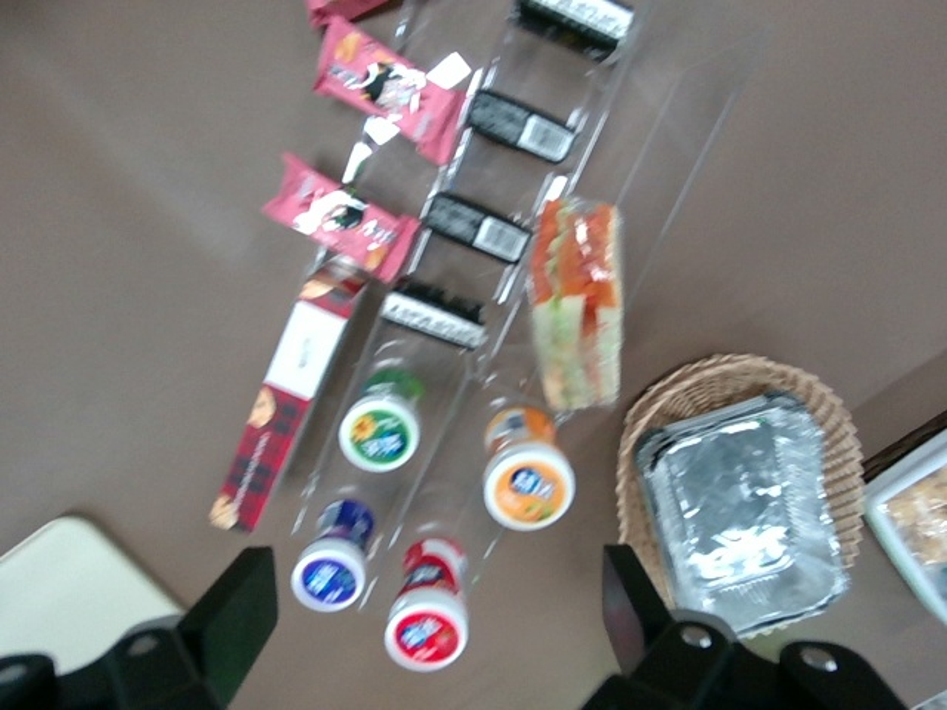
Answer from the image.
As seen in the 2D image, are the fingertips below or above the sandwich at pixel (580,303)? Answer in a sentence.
The fingertips appear below the sandwich at pixel (580,303) in the 2D image.
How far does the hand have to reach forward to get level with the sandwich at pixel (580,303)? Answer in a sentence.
The remaining forward travel before the fingers are even with the sandwich at pixel (580,303) is 0.152m.
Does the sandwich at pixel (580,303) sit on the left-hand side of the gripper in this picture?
No.
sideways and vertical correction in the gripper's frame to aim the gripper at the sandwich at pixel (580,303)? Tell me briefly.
Shift 0.061m right and 0.061m up.
